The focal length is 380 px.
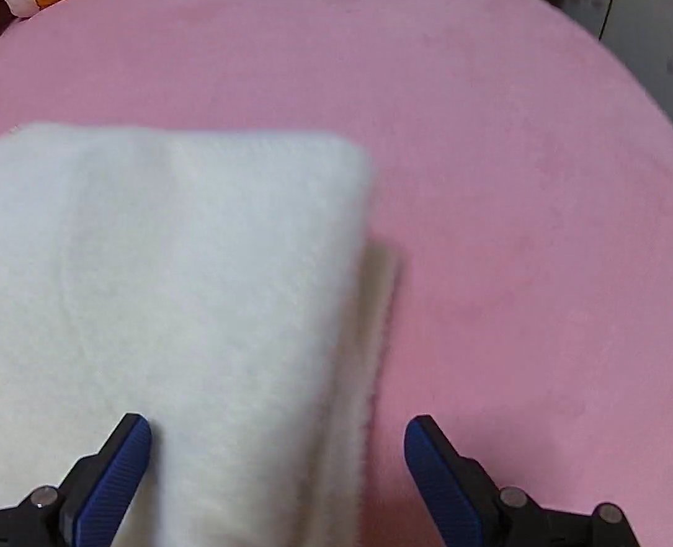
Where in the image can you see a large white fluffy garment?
[152, 293]

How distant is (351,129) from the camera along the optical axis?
0.845 feet

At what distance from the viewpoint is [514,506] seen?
2.59 inches

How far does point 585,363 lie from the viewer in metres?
0.17

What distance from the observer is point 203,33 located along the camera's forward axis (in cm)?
37.5

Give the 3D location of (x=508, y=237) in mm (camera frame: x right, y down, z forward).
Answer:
(101, -23, 207)

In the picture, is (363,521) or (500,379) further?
(500,379)

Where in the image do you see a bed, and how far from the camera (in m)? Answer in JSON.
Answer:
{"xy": [524, 199], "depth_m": 0.225}

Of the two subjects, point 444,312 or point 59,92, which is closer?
point 444,312

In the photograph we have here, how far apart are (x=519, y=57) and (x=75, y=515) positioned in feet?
1.60

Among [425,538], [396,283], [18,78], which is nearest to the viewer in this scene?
[425,538]

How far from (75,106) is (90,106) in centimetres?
2.8

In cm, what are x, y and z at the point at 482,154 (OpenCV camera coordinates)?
(10.4, -8.5, 24.6)

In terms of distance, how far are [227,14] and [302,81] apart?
0.24 meters

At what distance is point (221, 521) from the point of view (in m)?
0.09

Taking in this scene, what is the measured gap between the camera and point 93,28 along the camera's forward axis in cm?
46.5

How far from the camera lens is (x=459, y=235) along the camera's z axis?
0.21m

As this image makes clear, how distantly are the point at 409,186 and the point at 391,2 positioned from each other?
0.37m

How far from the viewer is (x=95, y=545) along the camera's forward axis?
0.05 m
